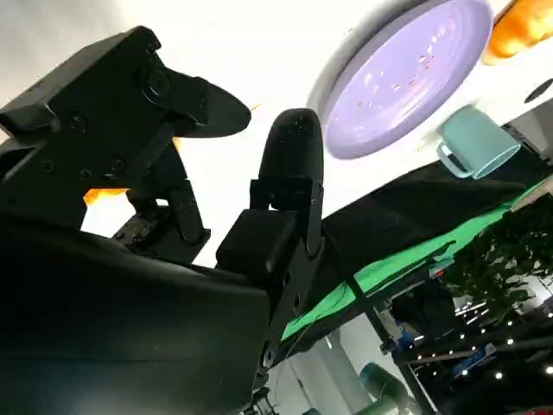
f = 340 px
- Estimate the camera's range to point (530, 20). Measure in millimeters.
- 341 mm
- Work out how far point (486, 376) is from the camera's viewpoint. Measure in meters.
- 4.150 m
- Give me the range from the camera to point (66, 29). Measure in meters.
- 0.175 m
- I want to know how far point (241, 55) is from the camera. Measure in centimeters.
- 24.0 cm
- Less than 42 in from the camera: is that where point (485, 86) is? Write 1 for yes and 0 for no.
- 1
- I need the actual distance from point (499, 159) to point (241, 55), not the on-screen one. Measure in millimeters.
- 470 mm
